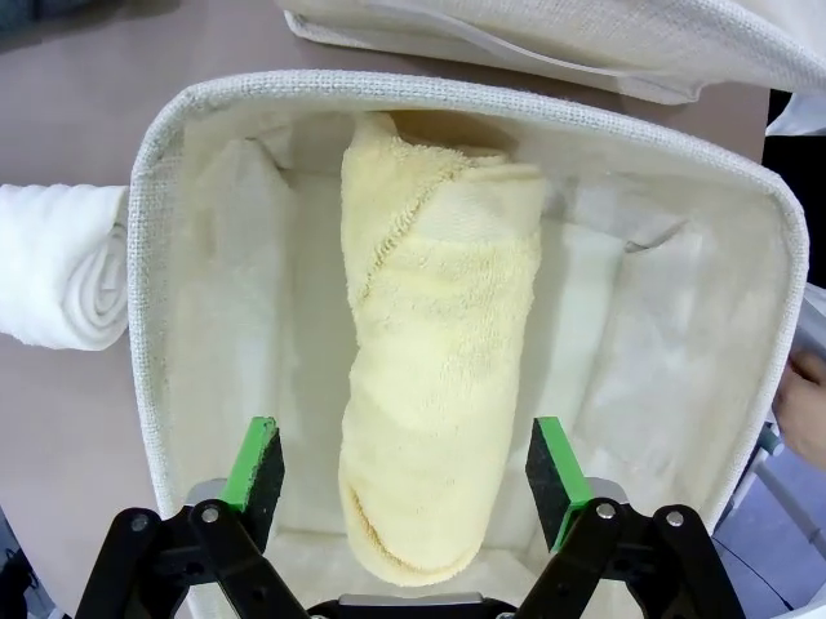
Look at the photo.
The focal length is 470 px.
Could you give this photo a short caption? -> A robot gripper hovers over a fabric-lined bin with a rolled towel inside.
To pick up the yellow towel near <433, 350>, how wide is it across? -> approx. 0.062m
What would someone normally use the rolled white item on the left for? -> Drying or wiping things
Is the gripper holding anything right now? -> No, its jaws are open and empty.
